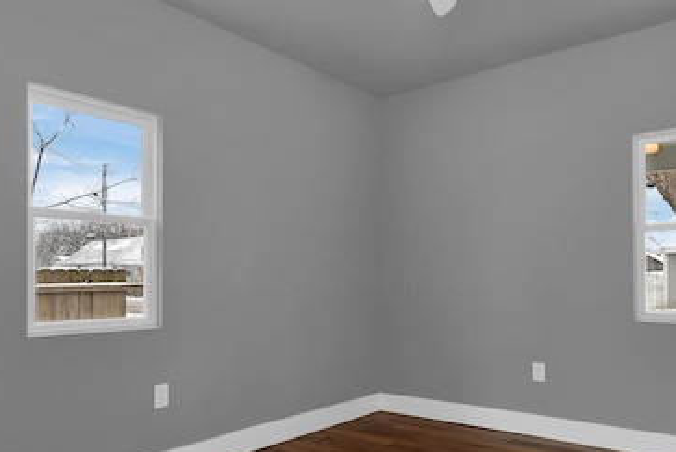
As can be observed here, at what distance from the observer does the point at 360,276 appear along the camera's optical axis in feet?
14.7

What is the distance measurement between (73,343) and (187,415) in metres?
0.81

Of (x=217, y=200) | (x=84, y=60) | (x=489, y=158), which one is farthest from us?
(x=489, y=158)

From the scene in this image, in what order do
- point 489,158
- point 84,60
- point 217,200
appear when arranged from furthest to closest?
point 489,158, point 217,200, point 84,60

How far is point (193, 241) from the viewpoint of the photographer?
330 centimetres

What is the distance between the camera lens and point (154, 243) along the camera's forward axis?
3154 mm

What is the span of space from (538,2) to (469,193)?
1.47 metres

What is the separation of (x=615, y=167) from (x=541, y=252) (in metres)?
0.73

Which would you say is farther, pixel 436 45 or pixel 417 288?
pixel 417 288

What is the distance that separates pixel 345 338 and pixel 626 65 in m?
2.73

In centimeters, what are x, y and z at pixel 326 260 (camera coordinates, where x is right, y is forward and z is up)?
(-8, 420, -28)

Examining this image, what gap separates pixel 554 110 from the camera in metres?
3.84

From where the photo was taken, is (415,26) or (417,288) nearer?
(415,26)

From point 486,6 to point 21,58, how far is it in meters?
2.42

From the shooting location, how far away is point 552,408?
3625 millimetres

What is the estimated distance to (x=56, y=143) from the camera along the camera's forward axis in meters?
2.87

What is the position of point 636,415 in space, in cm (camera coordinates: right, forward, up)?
(190, 328, -121)

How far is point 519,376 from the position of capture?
3.80 m

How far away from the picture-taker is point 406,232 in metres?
4.56

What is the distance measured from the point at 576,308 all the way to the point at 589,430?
816 mm

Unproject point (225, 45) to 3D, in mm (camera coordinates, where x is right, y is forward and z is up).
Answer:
(-705, 3594, 1121)

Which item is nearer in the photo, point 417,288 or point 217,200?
point 217,200

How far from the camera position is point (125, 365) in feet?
9.53
